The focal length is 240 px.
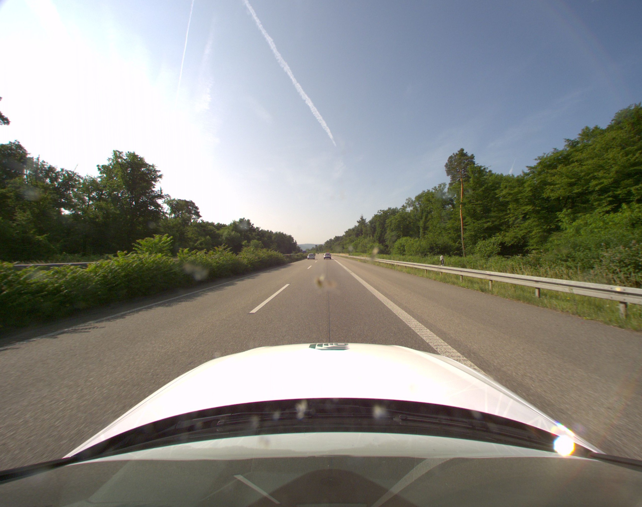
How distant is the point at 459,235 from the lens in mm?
46958

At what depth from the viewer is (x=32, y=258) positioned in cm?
2693

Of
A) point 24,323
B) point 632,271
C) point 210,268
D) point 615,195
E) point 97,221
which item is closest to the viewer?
point 24,323

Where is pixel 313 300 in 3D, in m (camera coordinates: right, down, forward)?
(-0.40, 1.54, 7.74)

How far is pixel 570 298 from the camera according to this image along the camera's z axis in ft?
21.1

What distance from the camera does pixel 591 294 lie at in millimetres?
5495

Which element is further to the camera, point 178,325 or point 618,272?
point 618,272

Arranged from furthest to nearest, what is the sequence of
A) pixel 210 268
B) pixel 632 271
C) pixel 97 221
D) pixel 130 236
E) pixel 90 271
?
pixel 130 236 → pixel 97 221 → pixel 210 268 → pixel 632 271 → pixel 90 271

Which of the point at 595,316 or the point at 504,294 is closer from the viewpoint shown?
the point at 595,316

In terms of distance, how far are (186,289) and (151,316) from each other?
5223 mm

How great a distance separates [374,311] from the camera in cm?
615

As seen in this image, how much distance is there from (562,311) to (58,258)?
151 feet

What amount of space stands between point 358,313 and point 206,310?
422cm

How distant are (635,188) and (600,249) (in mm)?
25496

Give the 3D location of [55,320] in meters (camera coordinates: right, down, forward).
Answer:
(-6.42, 1.60, 5.71)

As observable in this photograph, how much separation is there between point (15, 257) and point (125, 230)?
67.3ft

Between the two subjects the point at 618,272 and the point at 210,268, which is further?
the point at 210,268

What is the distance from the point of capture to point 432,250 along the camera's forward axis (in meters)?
39.9

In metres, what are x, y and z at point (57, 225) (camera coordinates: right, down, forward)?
(-43.30, -4.19, 38.84)

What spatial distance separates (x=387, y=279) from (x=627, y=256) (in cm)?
857

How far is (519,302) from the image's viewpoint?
7.06 meters

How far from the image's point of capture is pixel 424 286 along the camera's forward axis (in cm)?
1036

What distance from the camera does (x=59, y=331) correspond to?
500 centimetres
